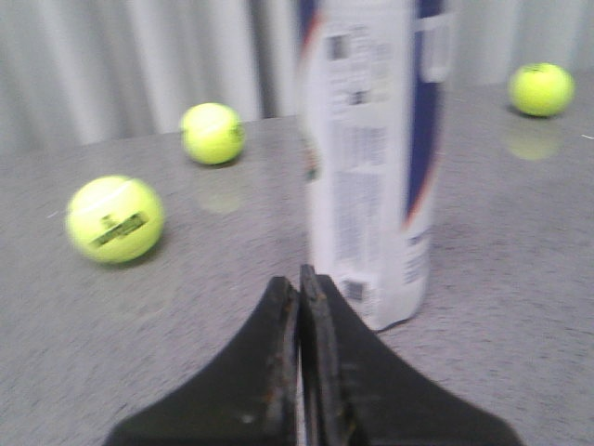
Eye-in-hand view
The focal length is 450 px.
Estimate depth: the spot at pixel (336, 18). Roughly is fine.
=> 19 cm
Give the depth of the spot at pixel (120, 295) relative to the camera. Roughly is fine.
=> 34 cm
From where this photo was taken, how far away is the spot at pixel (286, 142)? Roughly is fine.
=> 57 cm
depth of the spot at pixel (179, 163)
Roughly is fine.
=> 54 cm
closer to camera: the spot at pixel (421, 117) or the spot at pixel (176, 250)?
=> the spot at pixel (421, 117)
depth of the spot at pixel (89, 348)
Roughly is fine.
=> 29 cm
